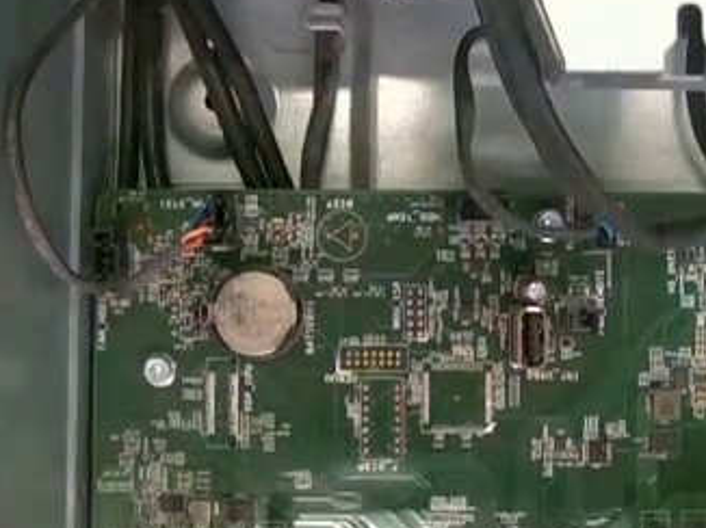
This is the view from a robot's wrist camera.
how far is it the motherboard at <648, 355> to the surface at <598, 466>
Answer: 30 mm
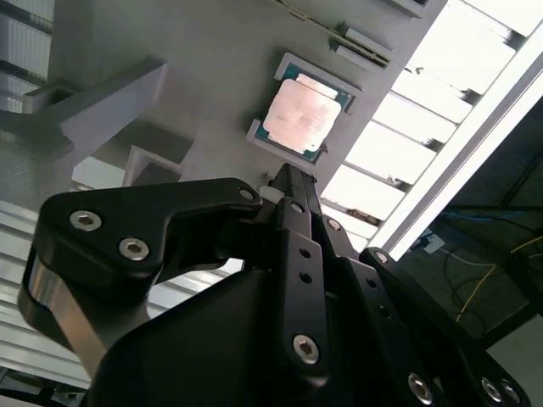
how far is it the surface at <35, 136> to the cpu at <305, 116>
(A) 286 mm
(B) 156 mm
(C) 523 mm
Answer: B
